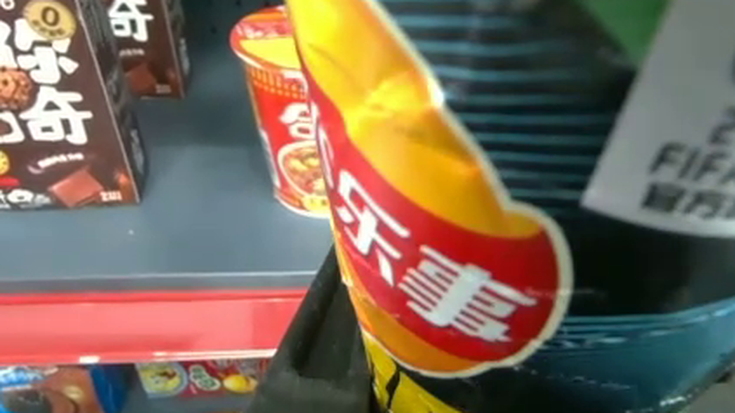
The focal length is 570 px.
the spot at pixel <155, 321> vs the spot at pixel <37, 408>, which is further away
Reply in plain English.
Looks like the spot at pixel <37, 408>.
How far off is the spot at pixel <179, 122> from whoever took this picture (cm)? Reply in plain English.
Somewhere near 44.2 centimeters.
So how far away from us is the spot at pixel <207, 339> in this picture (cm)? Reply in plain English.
The depth is 33.3 centimeters.
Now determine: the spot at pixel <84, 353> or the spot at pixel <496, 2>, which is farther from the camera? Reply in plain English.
The spot at pixel <84, 353>, by depth.
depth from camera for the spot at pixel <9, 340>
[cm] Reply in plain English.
32.5 centimeters from the camera.
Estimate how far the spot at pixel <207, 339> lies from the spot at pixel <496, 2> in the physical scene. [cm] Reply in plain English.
About 32.6 centimeters.
